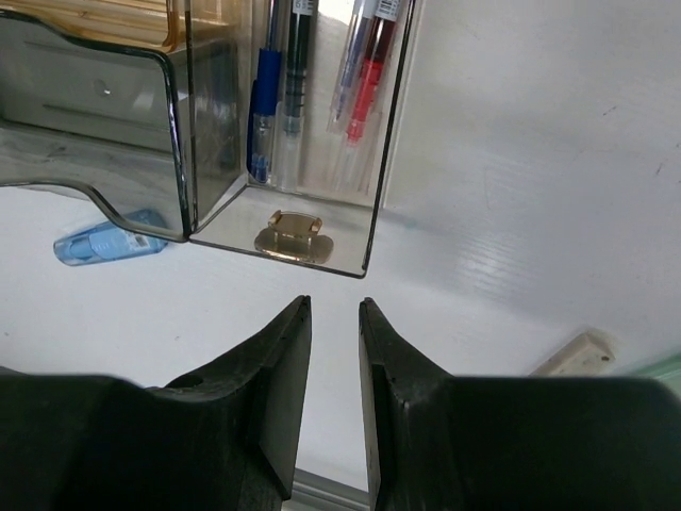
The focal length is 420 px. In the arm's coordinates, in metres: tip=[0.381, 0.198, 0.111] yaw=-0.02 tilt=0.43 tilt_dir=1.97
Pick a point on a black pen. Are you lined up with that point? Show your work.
Black pen: pixel (299, 63)
Spot straight below the gripper: (370, 211)
Gap right in the picture ≈ -0.033 m
Gap up in the picture ≈ 0.074 m
Picture right, in the arm's axes = (cos(yaw), sin(yaw)) = (cos(-0.02), sin(-0.02)) = (1.000, -0.020)
Picture up, in the arm's axes = (-sin(yaw), cos(yaw)) = (0.020, 1.000)
Move = gap right * picture right + gap up * picture up = -0.033 * (1.000, -0.020) + 0.074 * (0.020, 1.000) = (-0.032, 0.075) m
New position = tip + move = (0.381, 0.198) + (-0.032, 0.075) = (0.349, 0.273) m
Distance to move = sqrt((-0.032)^2 + 0.075^2) = 0.082 m
Lined up (within 0.02 m)? 0.082 >= 0.02, so no
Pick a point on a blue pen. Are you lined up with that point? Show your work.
Blue pen: pixel (264, 108)
Spot straight below the gripper: (370, 211)
Gap right in the picture ≈ -0.052 m
Gap up in the picture ≈ 0.054 m
Picture right, in the arm's axes = (cos(yaw), sin(yaw)) = (cos(-0.02), sin(-0.02)) = (1.000, -0.020)
Picture up, in the arm's axes = (-sin(yaw), cos(yaw)) = (0.020, 1.000)
Move = gap right * picture right + gap up * picture up = -0.052 * (1.000, -0.020) + 0.054 * (0.020, 1.000) = (-0.051, 0.055) m
New position = tip + move = (0.381, 0.198) + (-0.051, 0.055) = (0.330, 0.253) m
Distance to move = sqrt((-0.051)^2 + 0.055^2) = 0.075 m
Lined up (within 0.02 m)? 0.075 >= 0.02, so no
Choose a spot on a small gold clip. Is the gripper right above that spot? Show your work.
Small gold clip: pixel (293, 234)
Spot straight below the gripper: (370, 211)
Gap right in the picture ≈ -0.033 m
Gap up in the picture ≈ -0.001 m
Picture right, in the arm's axes = (cos(yaw), sin(yaw)) = (cos(-0.02), sin(-0.02)) = (1.000, -0.020)
Picture up, in the arm's axes = (-sin(yaw), cos(yaw)) = (0.020, 1.000)
Move = gap right * picture right + gap up * picture up = -0.033 * (1.000, -0.020) + (-0.001) * (0.020, 1.000) = (-0.033, 0.000) m
New position = tip + move = (0.381, 0.198) + (-0.033, 0.000) = (0.348, 0.198) m
Distance to move = sqrt((-0.033)^2 + 0.000^2) = 0.033 m
Lined up (within 0.02 m)? 0.033 >= 0.02, so no
